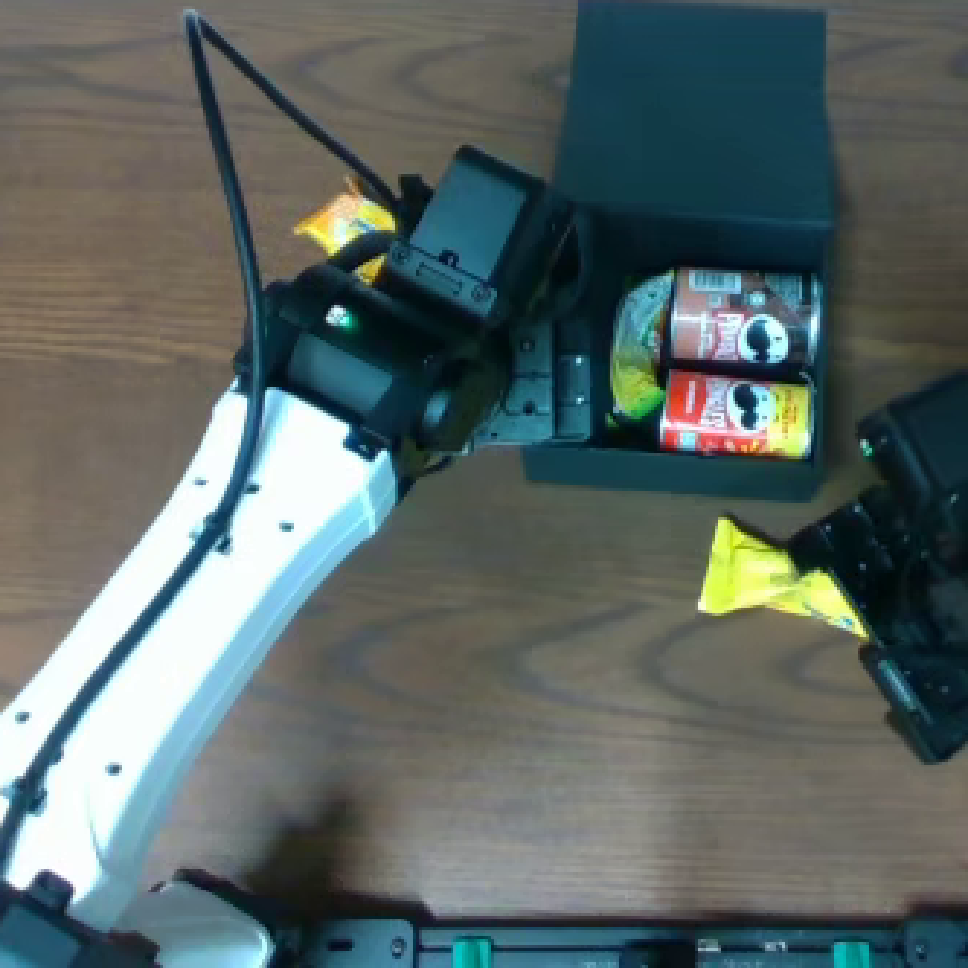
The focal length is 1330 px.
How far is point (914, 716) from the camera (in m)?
0.689
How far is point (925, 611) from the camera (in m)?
0.650
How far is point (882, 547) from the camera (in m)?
0.704
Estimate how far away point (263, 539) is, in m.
0.447
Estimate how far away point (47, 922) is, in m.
0.384
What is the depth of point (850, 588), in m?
0.692
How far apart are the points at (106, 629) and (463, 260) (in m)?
0.200
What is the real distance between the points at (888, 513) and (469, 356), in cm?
31.3
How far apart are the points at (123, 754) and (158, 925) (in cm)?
17.8
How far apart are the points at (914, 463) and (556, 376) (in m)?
0.187
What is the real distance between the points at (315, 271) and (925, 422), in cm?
27.4
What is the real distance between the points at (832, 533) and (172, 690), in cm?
39.6
